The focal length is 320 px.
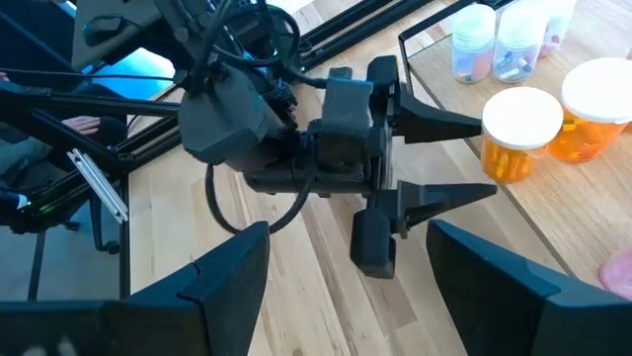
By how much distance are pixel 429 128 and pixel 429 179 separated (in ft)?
0.562

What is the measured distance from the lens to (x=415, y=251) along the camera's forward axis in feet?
1.290

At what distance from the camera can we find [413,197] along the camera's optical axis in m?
0.229

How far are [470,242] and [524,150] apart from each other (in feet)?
0.512

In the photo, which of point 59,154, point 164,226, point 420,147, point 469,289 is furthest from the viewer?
point 59,154

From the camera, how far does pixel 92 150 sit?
1.850ft

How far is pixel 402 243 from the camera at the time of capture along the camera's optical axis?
40.2 cm

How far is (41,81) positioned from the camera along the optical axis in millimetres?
524

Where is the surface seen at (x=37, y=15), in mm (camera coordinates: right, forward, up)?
(-1218, 1352, 702)

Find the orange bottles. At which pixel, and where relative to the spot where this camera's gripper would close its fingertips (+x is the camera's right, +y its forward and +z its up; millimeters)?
(519, 133), offset (116, 95, 48)

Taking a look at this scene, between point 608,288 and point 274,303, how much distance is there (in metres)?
0.347

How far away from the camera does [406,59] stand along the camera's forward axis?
343 millimetres

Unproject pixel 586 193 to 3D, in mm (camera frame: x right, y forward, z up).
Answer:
(192, 230, -9)

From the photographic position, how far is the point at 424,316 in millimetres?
361

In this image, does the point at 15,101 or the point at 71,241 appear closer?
the point at 15,101

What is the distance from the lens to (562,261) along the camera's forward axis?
8.71 inches

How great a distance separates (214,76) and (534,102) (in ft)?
0.705

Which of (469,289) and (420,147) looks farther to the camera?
(420,147)
